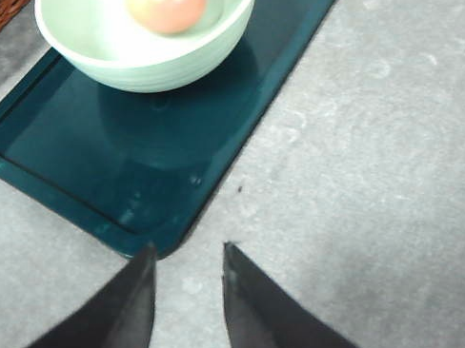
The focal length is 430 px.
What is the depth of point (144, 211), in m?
0.243
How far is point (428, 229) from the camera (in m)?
0.219
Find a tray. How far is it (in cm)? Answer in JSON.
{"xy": [128, 164], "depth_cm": 26.1}
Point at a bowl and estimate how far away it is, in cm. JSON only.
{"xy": [83, 18], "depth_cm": 28.3}
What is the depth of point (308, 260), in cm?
22.2
